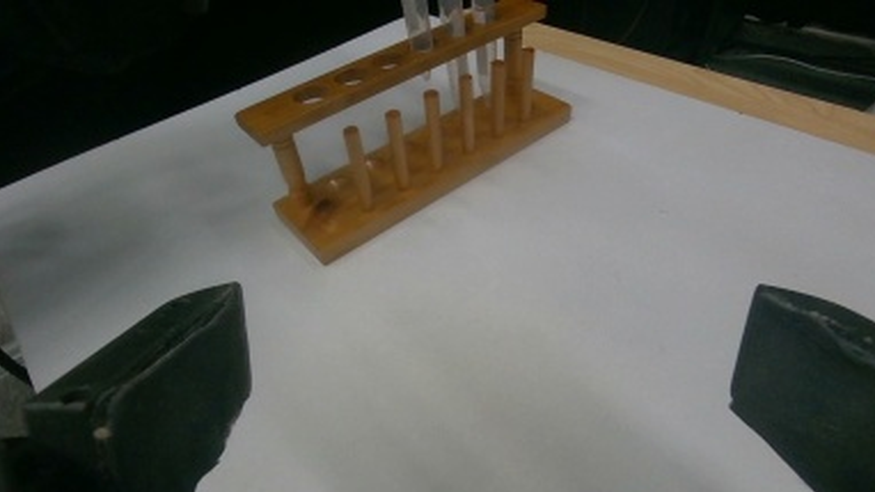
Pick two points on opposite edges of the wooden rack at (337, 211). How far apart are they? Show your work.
Actual size ~ 19.4 cm
Edge pixels: (287, 185), (533, 79)
Apparent size = sqrt((533 - 287)**2 + (185 - 79)**2) = 268 px
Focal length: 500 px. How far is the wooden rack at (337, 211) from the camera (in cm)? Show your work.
Distance = focal length * actual size / apparent size = 500 * 19.4 / 268 = 36.2 cm
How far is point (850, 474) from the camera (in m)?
0.07
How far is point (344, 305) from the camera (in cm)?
29.7
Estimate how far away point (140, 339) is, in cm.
6.7
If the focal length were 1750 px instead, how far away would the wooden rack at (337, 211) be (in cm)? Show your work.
Distance = focal length * actual size / apparent size = 1750 * 19.4 / 268 = 126.7 cm
